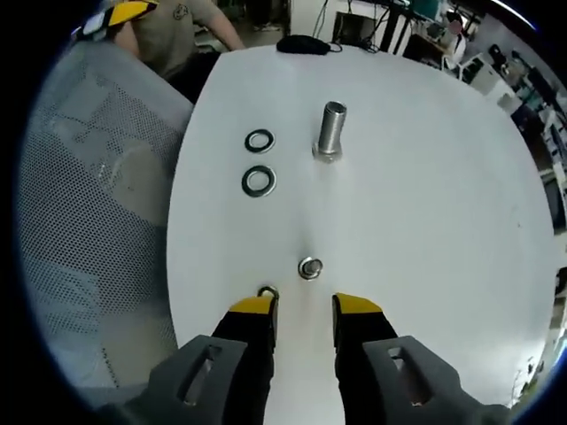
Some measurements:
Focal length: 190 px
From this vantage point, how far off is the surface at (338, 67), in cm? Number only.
26.8
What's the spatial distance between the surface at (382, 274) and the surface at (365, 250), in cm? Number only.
3.0
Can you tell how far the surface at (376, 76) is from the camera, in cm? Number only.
26.5
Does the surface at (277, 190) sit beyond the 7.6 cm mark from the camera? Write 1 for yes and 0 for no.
1
